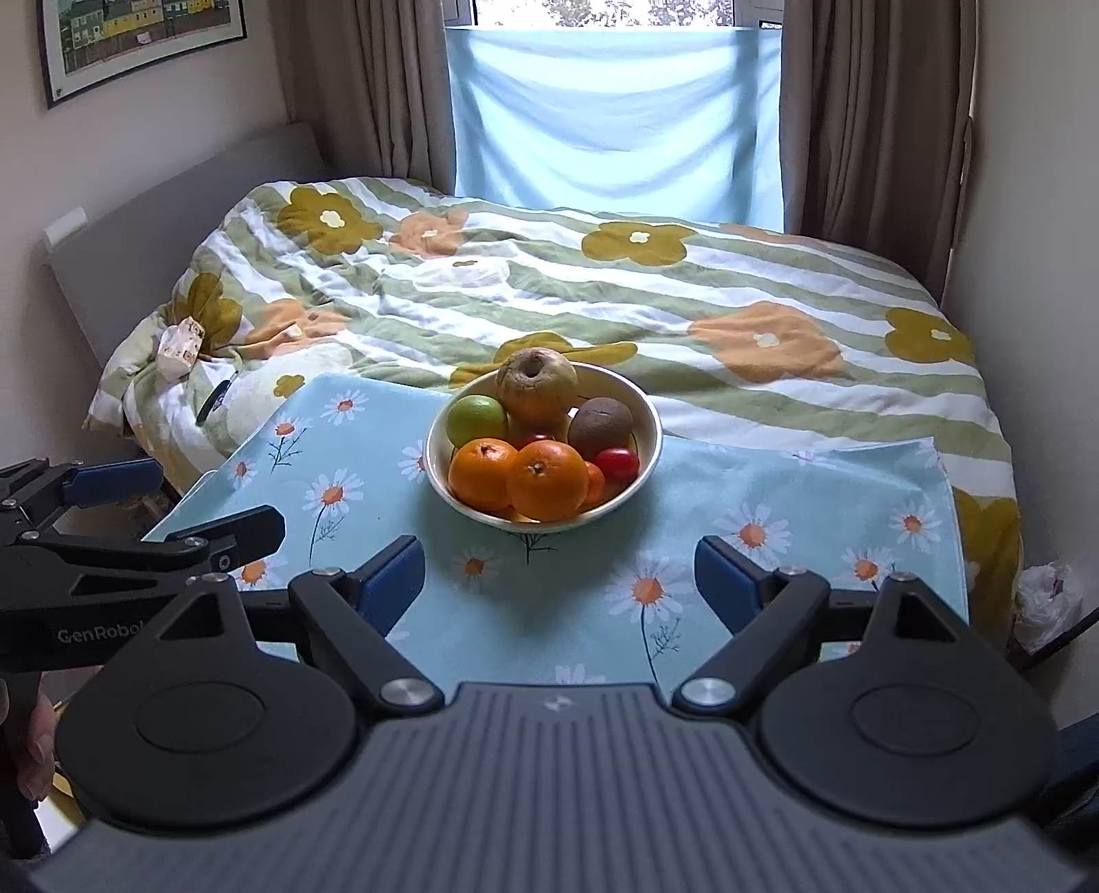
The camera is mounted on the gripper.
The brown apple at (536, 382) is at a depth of 0.43 meters.
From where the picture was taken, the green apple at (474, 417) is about 0.42 meters away.
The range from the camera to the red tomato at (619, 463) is 0.40 meters.
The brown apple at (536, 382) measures 0.07 meters across.
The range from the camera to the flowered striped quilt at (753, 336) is 0.88 meters.
